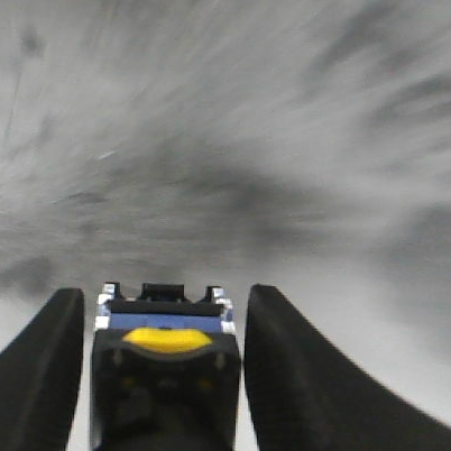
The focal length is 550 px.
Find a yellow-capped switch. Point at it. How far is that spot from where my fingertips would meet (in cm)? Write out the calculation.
Where the fingertips would meet: at (164, 330), depth ≈ 12.0 cm
Yellow-capped switch: at (162, 340), depth ≈ 9.8 cm
Forward = object depth - fingertip depth = 9.8 - 12.0 = -2.2 cm
Right of the fingertips ≈ 0.0 cm
Down from the fingertips ≈ -0.4 cm
Distance = √(forward² + right² + down²) = √((-2.2)² + 0.0² + (-0.4)²) = 2.2 cm
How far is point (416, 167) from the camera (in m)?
0.201
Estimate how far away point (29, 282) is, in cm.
19.3
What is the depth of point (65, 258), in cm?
19.5
